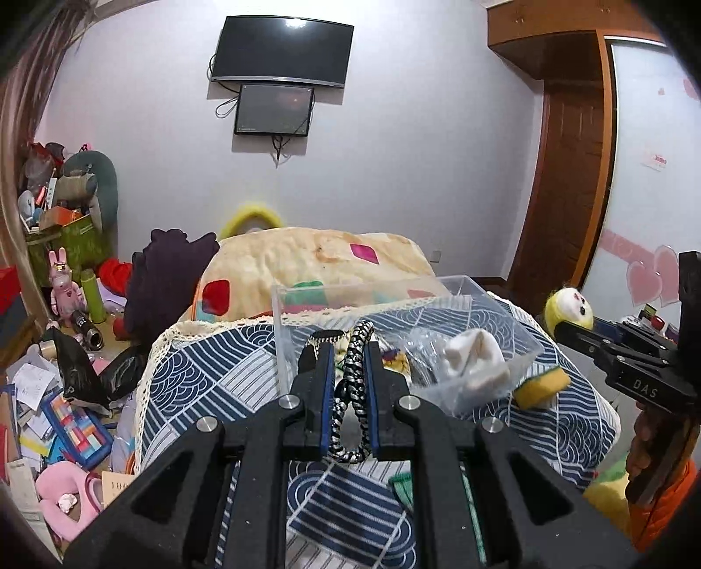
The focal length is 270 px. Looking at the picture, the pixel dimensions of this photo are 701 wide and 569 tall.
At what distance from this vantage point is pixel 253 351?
0.299 metres

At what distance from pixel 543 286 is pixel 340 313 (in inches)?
86.82

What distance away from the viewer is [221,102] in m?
1.094

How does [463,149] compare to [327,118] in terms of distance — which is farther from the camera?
[463,149]

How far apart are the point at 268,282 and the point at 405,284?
415mm

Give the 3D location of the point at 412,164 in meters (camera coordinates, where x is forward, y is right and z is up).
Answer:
(1.595, 0.399, 0.770)

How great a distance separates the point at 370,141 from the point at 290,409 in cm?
164.5

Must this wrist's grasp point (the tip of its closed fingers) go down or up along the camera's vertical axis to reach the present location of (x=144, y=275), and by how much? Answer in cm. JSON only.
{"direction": "up", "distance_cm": 5.4}

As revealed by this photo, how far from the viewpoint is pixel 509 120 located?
161.8cm

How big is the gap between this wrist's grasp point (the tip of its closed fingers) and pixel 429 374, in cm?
14.0

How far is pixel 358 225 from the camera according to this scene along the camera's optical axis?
169.2cm

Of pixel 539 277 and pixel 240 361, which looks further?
pixel 539 277

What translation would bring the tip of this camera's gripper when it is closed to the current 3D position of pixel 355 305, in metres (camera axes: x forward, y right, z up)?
(0.198, 0.005, 0.008)

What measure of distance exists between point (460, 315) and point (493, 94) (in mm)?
2096

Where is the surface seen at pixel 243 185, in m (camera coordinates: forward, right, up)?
(1.364, -0.609, 0.550)

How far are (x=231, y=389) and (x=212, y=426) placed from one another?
0.213 meters

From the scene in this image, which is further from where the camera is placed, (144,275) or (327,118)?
(327,118)

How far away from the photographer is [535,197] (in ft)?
6.095

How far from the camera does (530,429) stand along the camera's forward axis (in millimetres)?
211

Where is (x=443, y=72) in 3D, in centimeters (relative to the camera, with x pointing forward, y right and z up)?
(132.6, 62.4, 143.0)

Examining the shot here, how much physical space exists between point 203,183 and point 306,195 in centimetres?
61.0

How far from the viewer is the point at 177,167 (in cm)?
117.8

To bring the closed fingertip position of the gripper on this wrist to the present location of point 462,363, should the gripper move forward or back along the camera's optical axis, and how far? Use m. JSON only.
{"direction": "forward", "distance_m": 0.116}

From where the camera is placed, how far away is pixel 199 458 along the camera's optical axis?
5.1 centimetres

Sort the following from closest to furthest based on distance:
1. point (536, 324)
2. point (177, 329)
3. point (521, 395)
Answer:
1. point (521, 395)
2. point (177, 329)
3. point (536, 324)

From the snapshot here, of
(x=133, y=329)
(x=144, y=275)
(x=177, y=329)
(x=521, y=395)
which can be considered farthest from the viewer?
(x=144, y=275)

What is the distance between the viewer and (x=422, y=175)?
1.650 m
